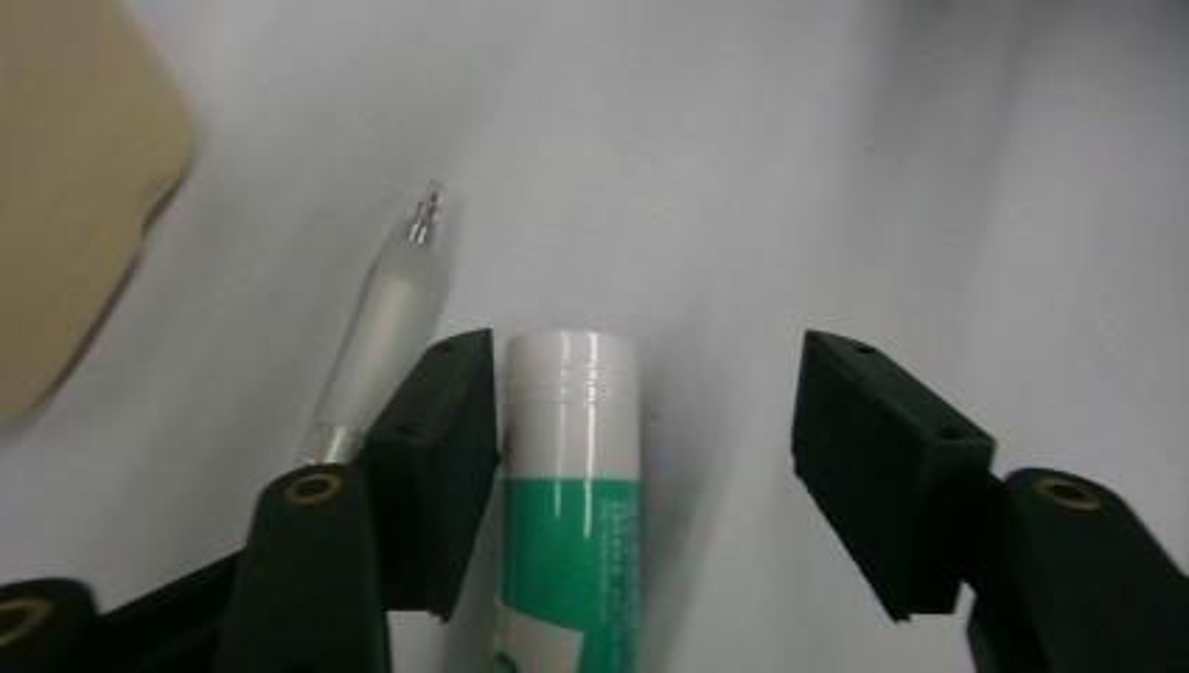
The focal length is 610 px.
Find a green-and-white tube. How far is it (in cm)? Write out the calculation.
Location: (567, 601)
Endpoints: (506, 501), (637, 501)
Apparent size = 637 - 506 = 131 px
True size ≈ 2.2 cm
Depth = focal length * true size / apparent size = 610 * 2.2 / 131 = 10.2 cm
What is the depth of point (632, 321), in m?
0.14
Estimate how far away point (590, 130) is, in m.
0.15
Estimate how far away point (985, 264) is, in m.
0.16
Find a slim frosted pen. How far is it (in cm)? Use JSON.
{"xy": [399, 312], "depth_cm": 12.2}
